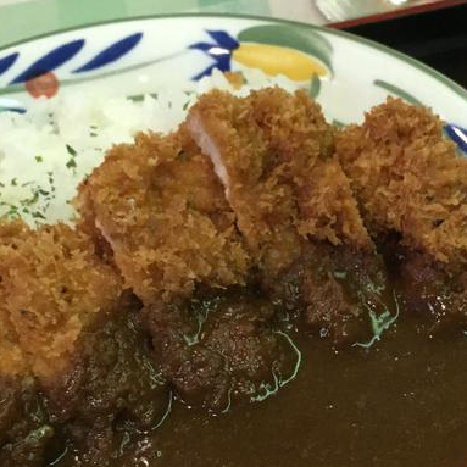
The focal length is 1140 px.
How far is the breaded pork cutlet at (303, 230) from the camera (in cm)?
34.6
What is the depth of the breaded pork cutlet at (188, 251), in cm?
33.7
